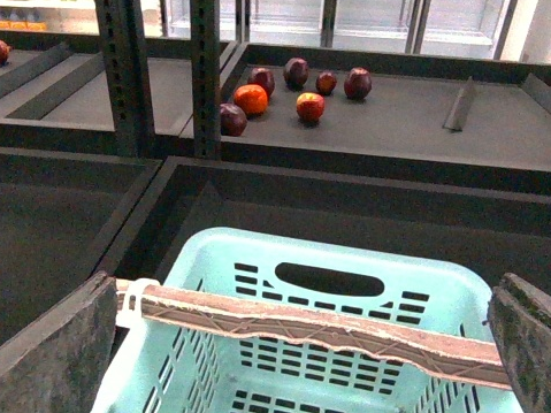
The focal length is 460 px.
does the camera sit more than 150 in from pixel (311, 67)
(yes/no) No.
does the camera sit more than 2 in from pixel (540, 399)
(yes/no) Yes.
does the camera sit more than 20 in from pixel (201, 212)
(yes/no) Yes.
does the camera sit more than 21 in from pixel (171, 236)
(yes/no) Yes.
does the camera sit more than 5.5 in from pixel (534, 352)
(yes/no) No.
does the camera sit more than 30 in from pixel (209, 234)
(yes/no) No.
